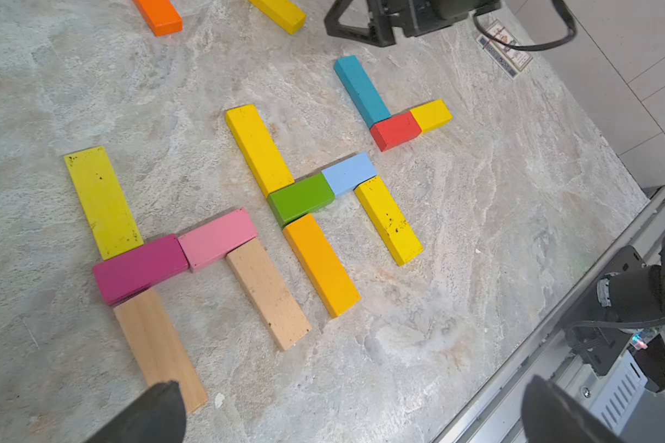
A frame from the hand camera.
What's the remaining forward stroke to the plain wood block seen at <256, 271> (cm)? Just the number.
18.5
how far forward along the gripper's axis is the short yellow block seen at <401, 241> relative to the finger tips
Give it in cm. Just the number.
24.8
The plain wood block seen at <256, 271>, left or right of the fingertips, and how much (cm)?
8.5 left
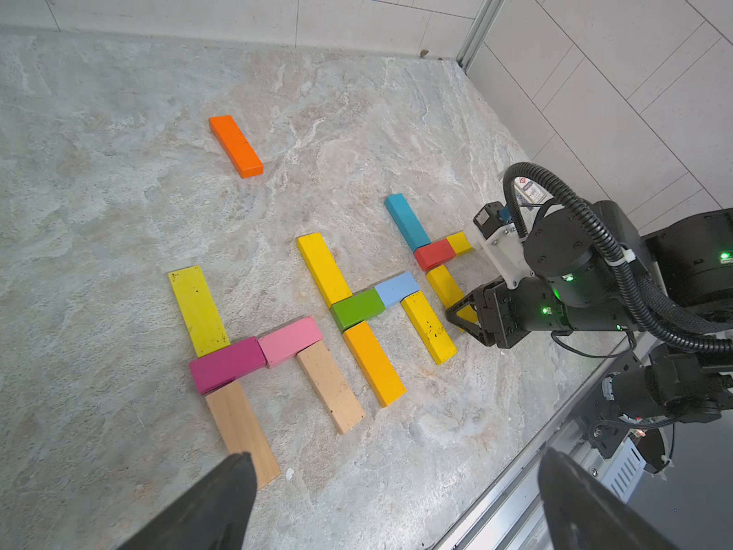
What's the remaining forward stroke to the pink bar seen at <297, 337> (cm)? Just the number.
20.4
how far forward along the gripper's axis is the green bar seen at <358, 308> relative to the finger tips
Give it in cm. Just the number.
25.1
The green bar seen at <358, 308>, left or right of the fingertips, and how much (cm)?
4.8 left
